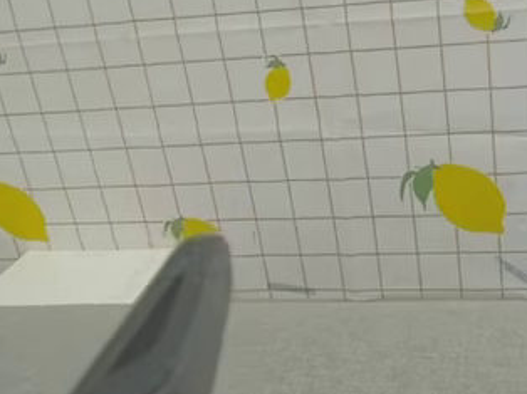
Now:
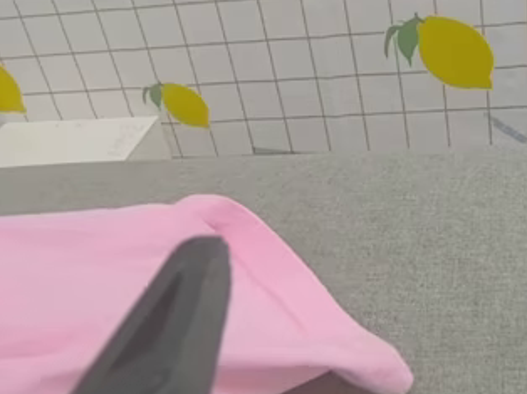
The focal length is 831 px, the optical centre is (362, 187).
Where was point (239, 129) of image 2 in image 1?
[255, 264]
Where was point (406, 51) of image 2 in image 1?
[421, 195]
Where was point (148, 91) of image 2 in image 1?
[169, 225]
